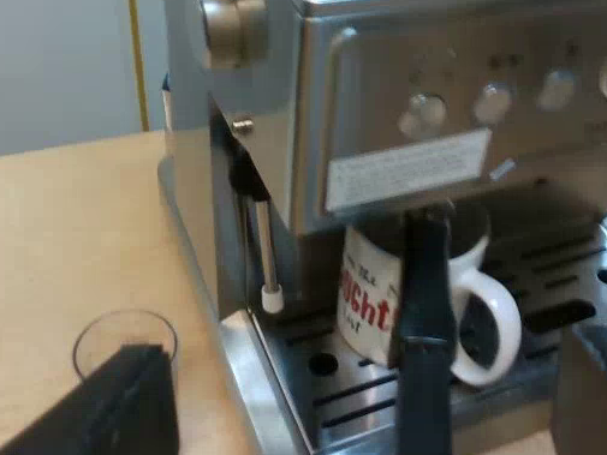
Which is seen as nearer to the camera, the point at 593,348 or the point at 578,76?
the point at 593,348

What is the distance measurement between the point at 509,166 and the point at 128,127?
0.92 m

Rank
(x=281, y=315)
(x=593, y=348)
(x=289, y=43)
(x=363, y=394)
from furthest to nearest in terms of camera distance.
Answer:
(x=281, y=315), (x=363, y=394), (x=289, y=43), (x=593, y=348)

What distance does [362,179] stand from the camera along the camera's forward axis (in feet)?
0.90

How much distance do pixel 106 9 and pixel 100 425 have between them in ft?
3.32

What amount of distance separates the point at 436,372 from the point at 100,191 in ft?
1.39

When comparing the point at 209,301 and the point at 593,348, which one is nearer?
the point at 593,348

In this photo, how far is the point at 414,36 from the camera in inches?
9.34

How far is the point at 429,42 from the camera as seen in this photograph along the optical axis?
0.792ft

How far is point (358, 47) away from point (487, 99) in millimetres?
64

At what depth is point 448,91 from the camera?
0.26m

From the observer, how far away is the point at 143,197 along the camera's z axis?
0.62m

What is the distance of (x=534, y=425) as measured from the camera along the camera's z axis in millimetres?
458

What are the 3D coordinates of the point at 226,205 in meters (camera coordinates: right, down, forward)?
(-0.044, -0.012, 0.415)

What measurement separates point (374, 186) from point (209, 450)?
0.831 feet

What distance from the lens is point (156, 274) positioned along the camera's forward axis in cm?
56.4

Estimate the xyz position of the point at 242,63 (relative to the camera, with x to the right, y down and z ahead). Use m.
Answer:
(-0.025, -0.067, 0.297)

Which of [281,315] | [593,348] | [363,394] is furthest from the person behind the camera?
[281,315]

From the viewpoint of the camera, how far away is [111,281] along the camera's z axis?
55.7 cm

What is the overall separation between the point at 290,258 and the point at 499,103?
0.647 ft

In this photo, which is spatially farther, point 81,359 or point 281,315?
point 281,315

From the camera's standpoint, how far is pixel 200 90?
38.5 cm

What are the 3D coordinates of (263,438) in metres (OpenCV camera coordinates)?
(-0.022, 0.119, 0.413)
